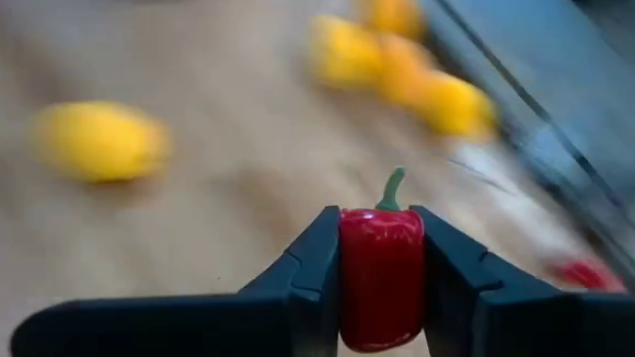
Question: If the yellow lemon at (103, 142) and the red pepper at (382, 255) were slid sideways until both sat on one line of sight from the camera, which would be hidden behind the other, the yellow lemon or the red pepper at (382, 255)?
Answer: the yellow lemon

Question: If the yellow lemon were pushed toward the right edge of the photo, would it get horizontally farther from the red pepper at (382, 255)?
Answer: no

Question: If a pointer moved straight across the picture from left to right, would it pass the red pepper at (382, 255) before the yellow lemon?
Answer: no

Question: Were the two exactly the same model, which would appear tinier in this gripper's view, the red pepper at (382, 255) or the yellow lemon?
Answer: the yellow lemon

